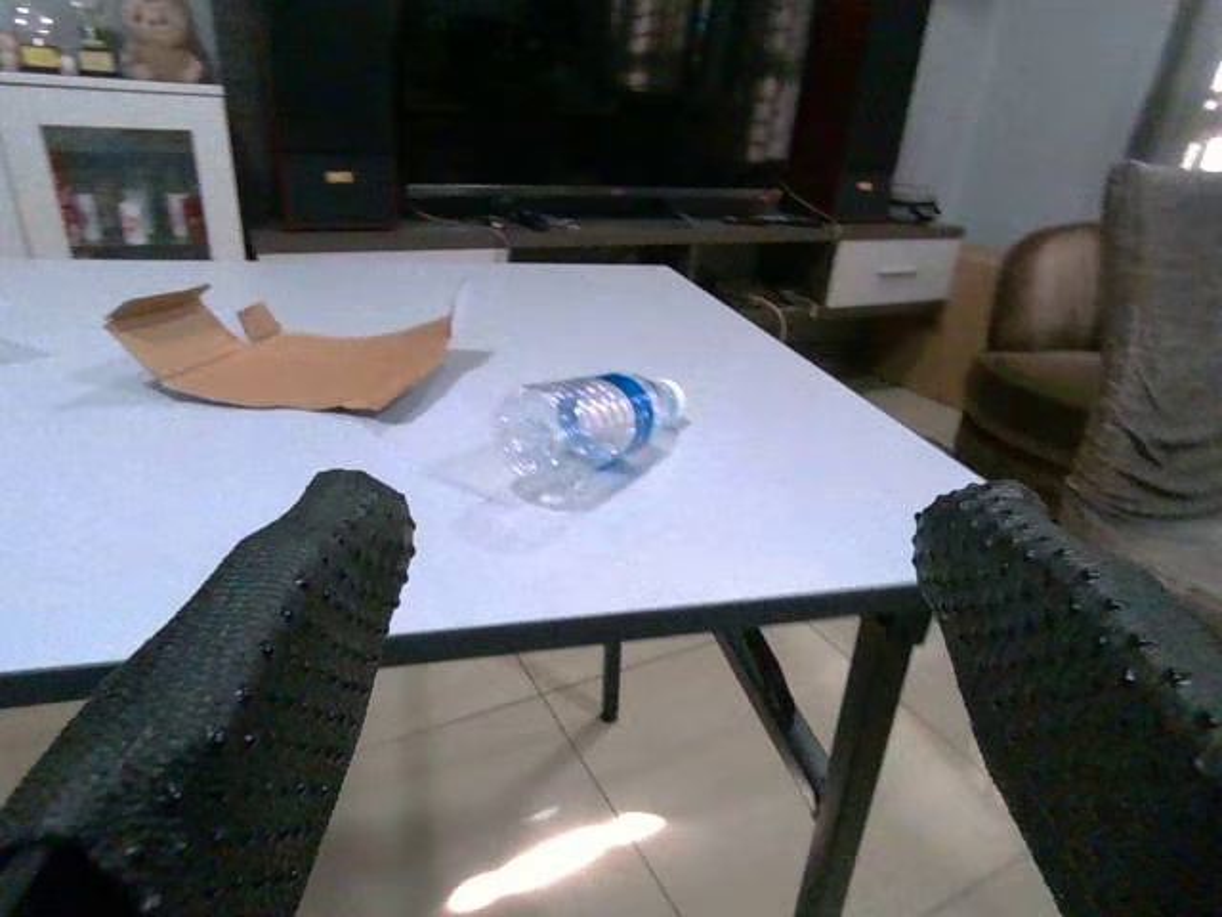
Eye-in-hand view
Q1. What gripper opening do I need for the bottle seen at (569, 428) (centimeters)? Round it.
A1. 5 cm.

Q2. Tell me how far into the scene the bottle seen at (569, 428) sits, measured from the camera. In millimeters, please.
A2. 439 mm.

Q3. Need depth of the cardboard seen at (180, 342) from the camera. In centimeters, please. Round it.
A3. 52 cm.

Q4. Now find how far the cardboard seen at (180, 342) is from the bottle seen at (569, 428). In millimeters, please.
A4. 289 mm.

